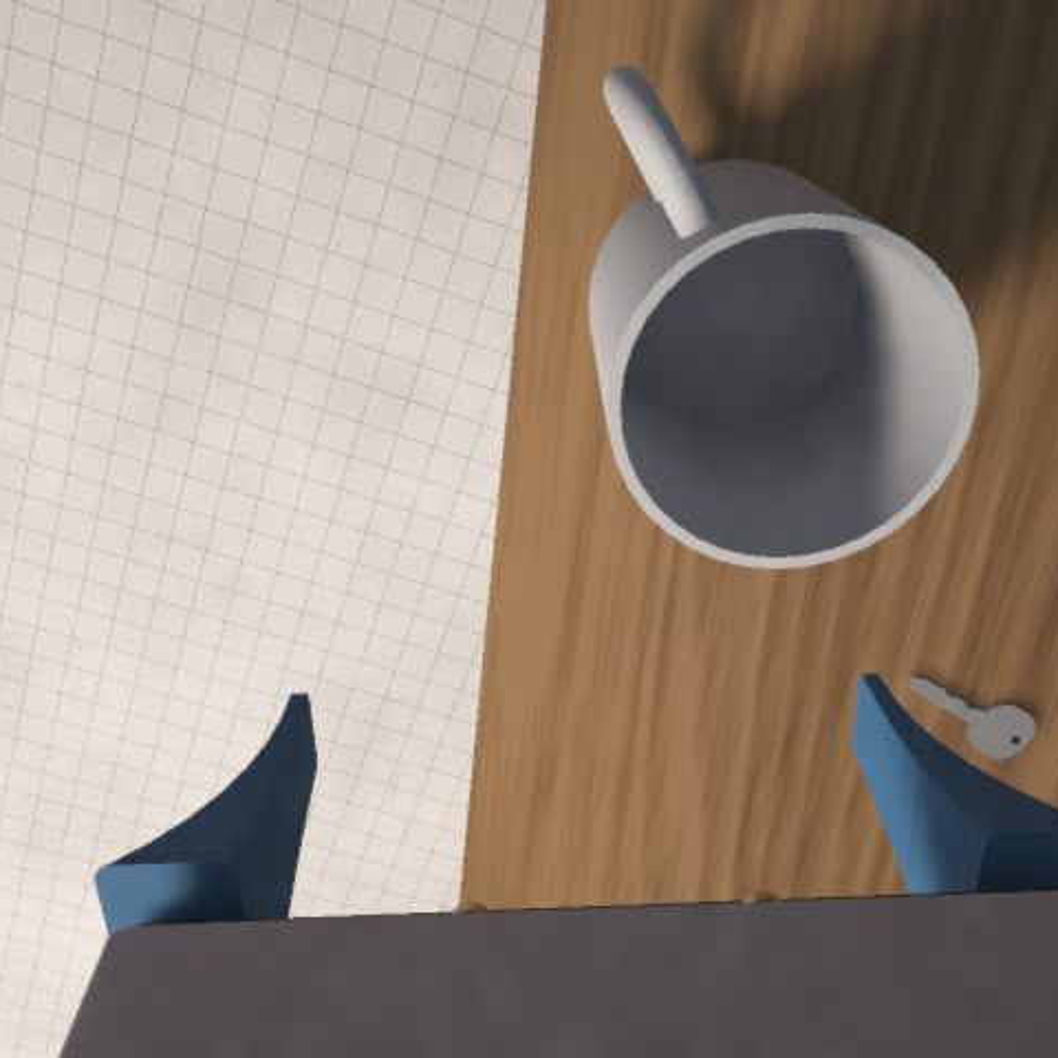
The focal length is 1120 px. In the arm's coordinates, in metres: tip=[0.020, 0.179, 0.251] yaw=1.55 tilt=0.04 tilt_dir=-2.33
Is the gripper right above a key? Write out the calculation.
Key: at (984, 721)
Spot straight below the gripper: (562, 386)
Offset right in the picture ≈ 0.150 m
Offset up in the picture ≈ -0.127 m
Picture right, in the arm's axes = (cos(yaw), sin(yaw)) = (cos(1.55), sin(1.55)) = (0.021, 1.000)
Picture up, in the arm's axes = (-sin(yaw), cos(yaw)) = (-1.000, 0.021)
Move = offset right × picture right + offset up × picture up = 0.150 × (0.021, 1.000) + (-0.127) × (-1.000, 0.021) = (0.130, 0.147) m
New position = tip + move = (0.020, 0.179) + (0.130, 0.147) = (0.150, 0.326) m
Length of the move = √(0.130² + 0.147²) = 0.196 m
Lined up (within 0.02 m)? 0.196 ≥ 0.02, so no
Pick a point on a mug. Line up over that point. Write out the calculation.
Mug: at (770, 355)
Spot straight below the gripper: (562, 386)
Offset right in the picture ≈ 0.063 m
Offset up in the picture ≈ 0.009 m
Picture right, in the arm's axes = (cos(yaw), sin(yaw)) = (cos(1.55), sin(1.55)) = (0.021, 1.000)
Picture up, in the arm's axes = (-sin(yaw), cos(yaw)) = (-1.000, 0.021)
Move = offset right × picture right + offset up × picture up = 0.063 × (0.021, 1.000) + 0.009 × (-1.000, 0.021) = (-0.008, 0.063) m
New position = tip + move = (0.020, 0.179) + (-0.008, 0.063) = (0.012, 0.242) m
Length of the move = √((-0.008)² + 0.063²) = 0.064 m
Lined up to begin with (within 0.02 m)? 0.064 ≥ 0.02, so no
